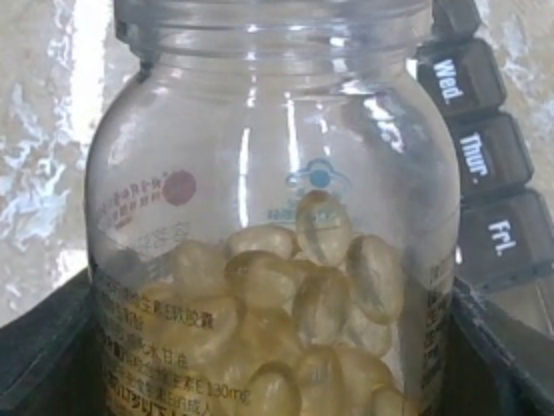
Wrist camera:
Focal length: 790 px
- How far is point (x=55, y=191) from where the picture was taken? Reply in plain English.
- Point (x=55, y=191) lies at roughly 29.0 cm from the camera.
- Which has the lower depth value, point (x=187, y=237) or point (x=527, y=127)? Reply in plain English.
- Of point (x=187, y=237) and point (x=527, y=127), the shallower in depth is point (x=187, y=237).
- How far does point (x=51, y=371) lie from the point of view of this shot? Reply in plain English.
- From the lens, point (x=51, y=371) is about 9.2 cm away.
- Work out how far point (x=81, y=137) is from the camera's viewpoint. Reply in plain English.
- From where the picture was taken, point (x=81, y=137) is about 29.3 cm away.
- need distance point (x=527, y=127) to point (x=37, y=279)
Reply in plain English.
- distance from point (x=527, y=127) to point (x=37, y=279) is roughly 19.0 cm
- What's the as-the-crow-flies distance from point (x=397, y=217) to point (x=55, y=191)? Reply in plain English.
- Measured in 3D, the distance from point (x=397, y=217) to point (x=55, y=191) is 21.7 cm.
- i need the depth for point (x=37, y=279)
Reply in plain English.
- Seen from the camera, point (x=37, y=279) lies at a depth of 28.4 cm.
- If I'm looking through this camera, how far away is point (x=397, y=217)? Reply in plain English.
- The camera sees point (x=397, y=217) at a depth of 9.5 cm.
